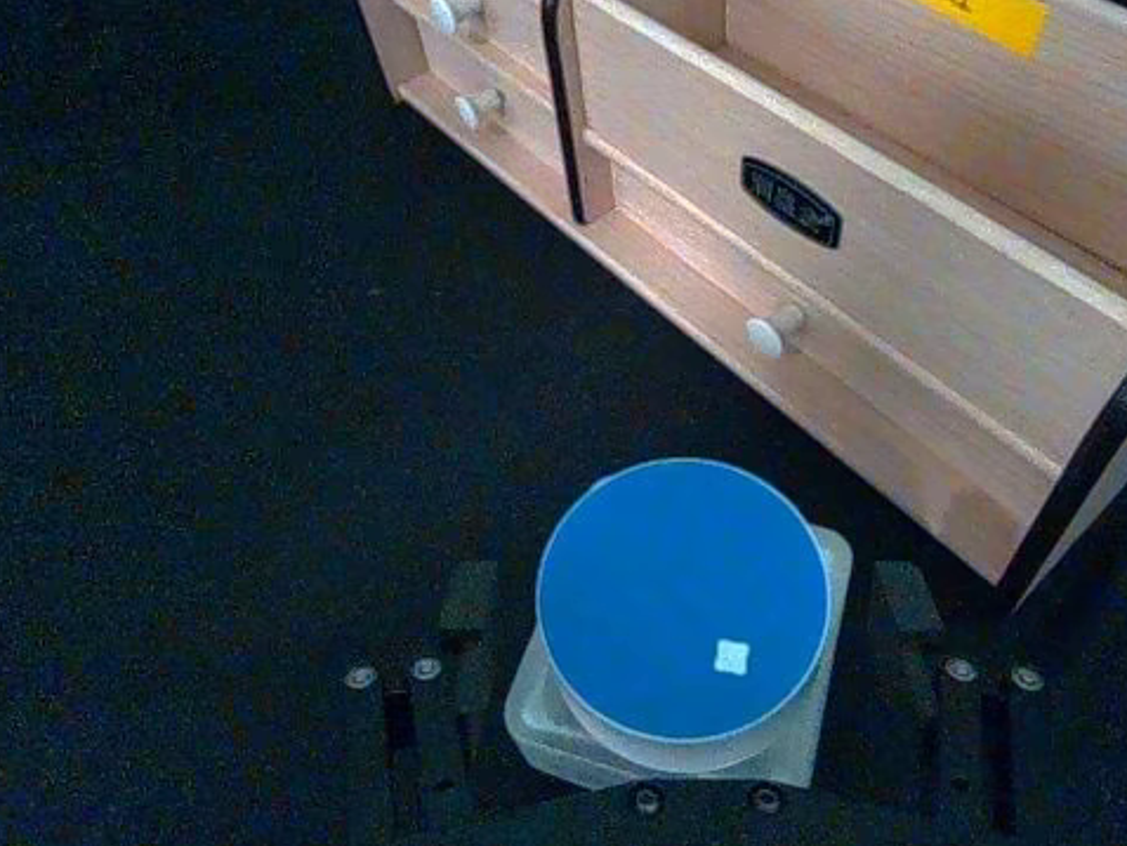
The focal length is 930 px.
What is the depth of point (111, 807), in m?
0.203
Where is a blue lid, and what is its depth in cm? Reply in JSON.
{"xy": [682, 573], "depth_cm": 17.0}
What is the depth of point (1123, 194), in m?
0.212
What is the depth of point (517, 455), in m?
0.254
